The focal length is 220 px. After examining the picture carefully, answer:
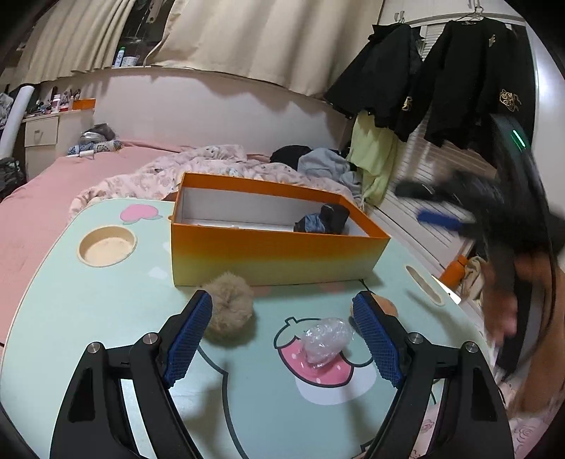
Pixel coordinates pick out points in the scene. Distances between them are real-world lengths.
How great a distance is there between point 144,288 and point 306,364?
0.158 metres

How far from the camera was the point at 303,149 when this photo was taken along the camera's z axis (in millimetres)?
1366

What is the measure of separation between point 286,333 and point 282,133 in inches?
56.72

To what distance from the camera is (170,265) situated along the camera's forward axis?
20.4 cm

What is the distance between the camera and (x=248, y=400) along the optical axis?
11.8 centimetres

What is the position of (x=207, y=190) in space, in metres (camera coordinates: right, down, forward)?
(-0.102, -0.064, 0.279)

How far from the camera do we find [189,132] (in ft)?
4.020

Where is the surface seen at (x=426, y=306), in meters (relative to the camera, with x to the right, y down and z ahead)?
(0.212, 0.102, 0.258)

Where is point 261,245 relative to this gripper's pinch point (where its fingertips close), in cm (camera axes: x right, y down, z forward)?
(-1.8, -2.8, 5.7)

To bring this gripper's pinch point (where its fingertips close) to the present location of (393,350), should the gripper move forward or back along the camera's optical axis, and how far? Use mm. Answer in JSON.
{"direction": "back", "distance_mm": 63}

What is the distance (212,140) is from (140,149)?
504 millimetres

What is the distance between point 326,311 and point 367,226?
0.455 feet

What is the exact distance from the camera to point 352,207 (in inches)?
12.39

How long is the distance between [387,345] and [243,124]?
4.865ft

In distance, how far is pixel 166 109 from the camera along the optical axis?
3.608 ft

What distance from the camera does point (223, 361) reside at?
0.455ft

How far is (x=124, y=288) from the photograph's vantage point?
15.8 centimetres

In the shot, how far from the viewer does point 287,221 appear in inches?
13.28

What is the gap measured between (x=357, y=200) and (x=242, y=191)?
1.022 metres

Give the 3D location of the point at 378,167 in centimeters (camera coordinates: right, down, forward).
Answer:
(50.5, -37.3, 102.5)

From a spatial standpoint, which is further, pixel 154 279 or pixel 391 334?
pixel 154 279

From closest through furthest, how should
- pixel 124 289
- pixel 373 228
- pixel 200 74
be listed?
1. pixel 124 289
2. pixel 373 228
3. pixel 200 74

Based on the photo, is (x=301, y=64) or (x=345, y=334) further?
(x=301, y=64)

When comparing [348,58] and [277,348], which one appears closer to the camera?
[277,348]

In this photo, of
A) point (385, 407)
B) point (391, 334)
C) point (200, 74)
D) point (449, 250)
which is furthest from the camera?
point (200, 74)

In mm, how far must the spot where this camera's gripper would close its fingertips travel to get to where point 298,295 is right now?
95

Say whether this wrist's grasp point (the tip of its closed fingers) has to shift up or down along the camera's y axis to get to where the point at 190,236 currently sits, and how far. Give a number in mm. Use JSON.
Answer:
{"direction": "up", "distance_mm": 36}
